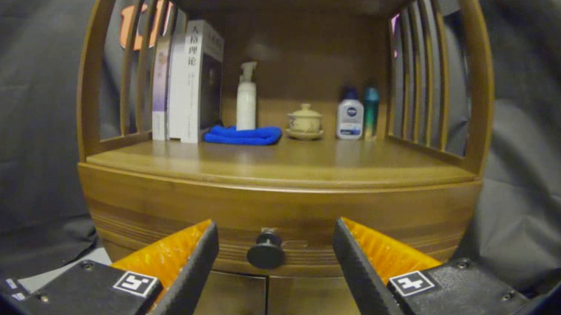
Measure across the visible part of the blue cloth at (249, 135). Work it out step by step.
Actual size ≈ 16.2 cm
Opposite edges: (205, 134), (280, 136)
Size in the image = √((280 − 205)² + (136 − 134)²) = 75 px
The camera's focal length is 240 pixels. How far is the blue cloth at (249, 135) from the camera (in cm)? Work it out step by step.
Depth = focal length × actual size ÷ size in the image = 240 × 16.2 ÷ 75 = 51.8 cm
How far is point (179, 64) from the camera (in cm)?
44.4
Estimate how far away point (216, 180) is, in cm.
24.6
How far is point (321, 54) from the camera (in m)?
0.606
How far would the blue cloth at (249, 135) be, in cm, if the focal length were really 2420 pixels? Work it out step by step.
Depth = focal length × actual size ÷ size in the image = 2420 × 16.2 ÷ 75 = 522.7 cm
